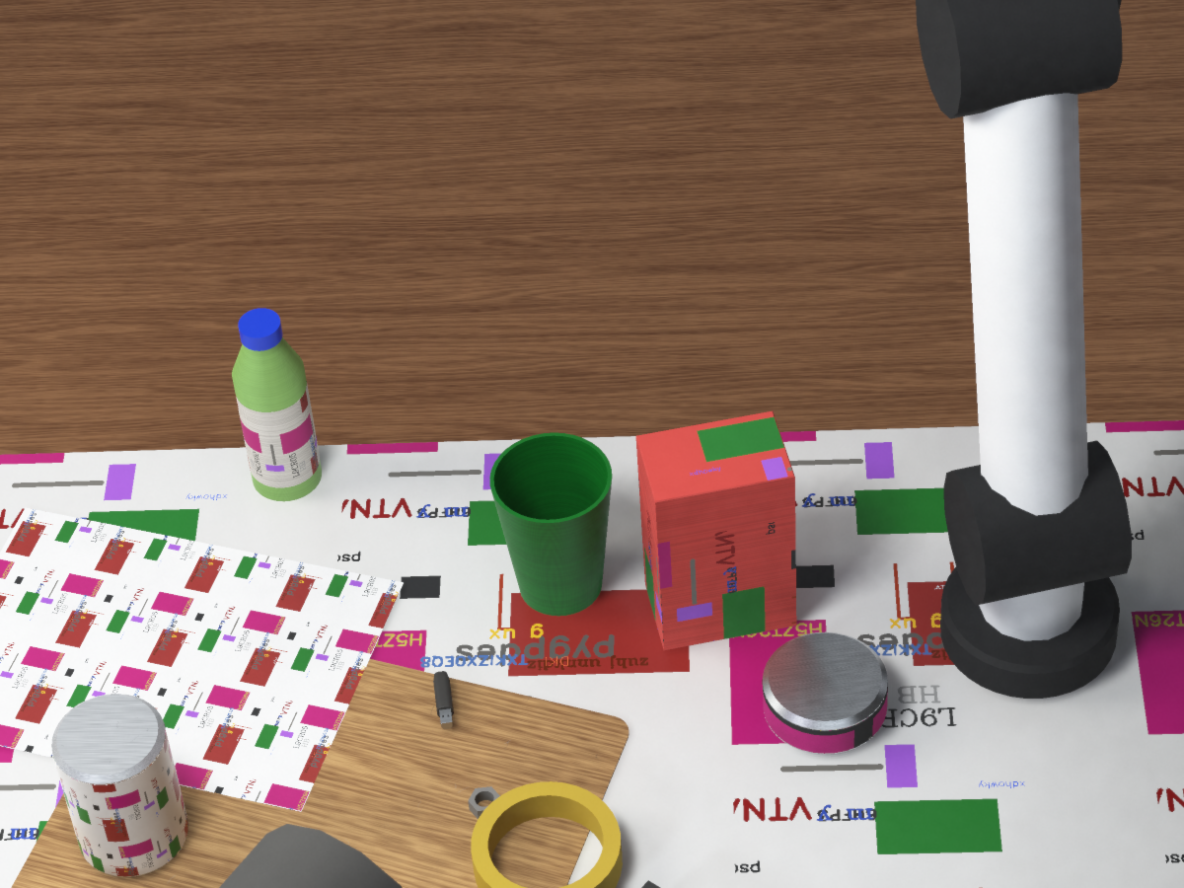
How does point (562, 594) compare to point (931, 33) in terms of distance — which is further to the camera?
point (562, 594)

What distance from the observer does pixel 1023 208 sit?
1.946 m

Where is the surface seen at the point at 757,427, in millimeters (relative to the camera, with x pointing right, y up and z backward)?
(112, 11, -2135)

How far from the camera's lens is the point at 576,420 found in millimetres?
3234

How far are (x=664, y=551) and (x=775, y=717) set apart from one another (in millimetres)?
135

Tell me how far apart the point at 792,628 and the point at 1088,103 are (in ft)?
4.823

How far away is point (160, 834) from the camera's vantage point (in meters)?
2.074

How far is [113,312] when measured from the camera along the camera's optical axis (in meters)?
3.381

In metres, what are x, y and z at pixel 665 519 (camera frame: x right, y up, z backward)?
(0.049, -0.050, -2.108)

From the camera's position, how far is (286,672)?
2.209 m

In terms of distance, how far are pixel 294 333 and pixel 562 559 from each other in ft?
3.994

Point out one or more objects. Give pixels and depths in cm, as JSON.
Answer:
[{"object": "box", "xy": [718, 529], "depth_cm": 212.6}, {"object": "cup", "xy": [555, 518], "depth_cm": 224.8}]

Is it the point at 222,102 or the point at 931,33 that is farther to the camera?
the point at 222,102

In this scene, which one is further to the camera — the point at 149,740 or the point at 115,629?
the point at 115,629

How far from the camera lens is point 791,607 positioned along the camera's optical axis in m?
2.200

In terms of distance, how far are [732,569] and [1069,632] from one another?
234 millimetres

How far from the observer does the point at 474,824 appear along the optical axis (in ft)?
6.925

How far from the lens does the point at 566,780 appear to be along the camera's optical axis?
213.1cm
